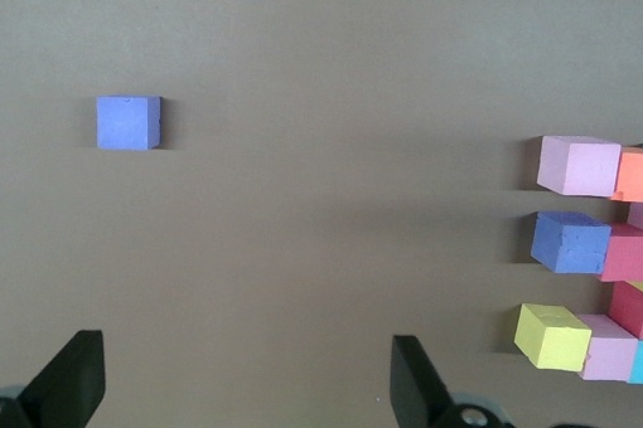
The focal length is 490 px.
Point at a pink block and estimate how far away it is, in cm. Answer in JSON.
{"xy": [612, 346], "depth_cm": 60.8}
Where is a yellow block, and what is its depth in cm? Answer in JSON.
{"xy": [554, 337], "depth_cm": 60.5}
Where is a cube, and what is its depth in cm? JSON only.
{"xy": [579, 165], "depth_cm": 55.8}
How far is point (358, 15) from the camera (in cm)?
58.4
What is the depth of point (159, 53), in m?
0.59
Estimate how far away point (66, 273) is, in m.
0.65
